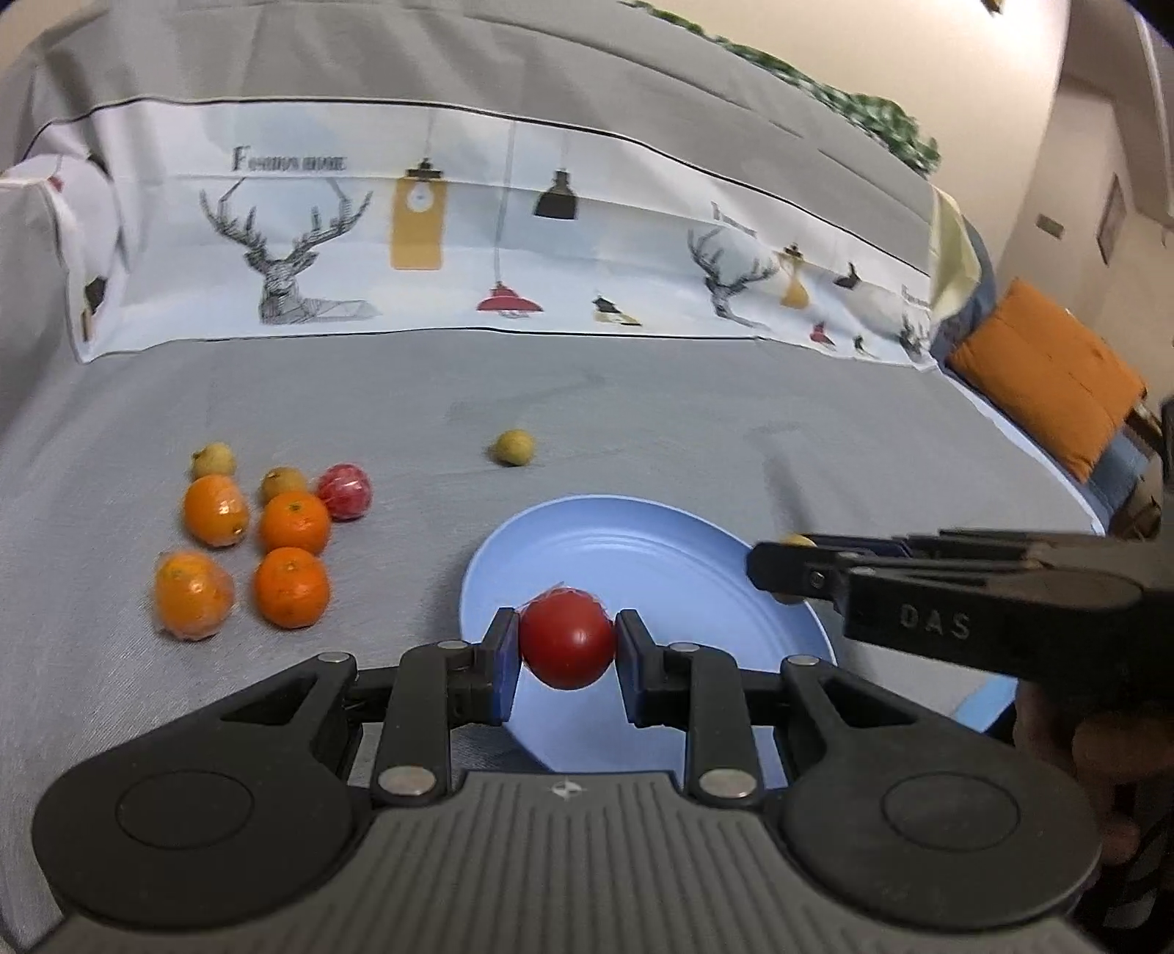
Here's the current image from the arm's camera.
From this vantage point, how far off is the blue plate seen at <650, 558>?
=> roughly 32.4 centimeters
how wide the red fruit seen at <564, 627> is?
=> roughly 2.4 centimeters
How far back from the lens is the red fruit seen at <564, 627>?
=> roughly 13.7 centimeters
camera to the orange cushion distance pls
=> roughly 104.1 centimeters
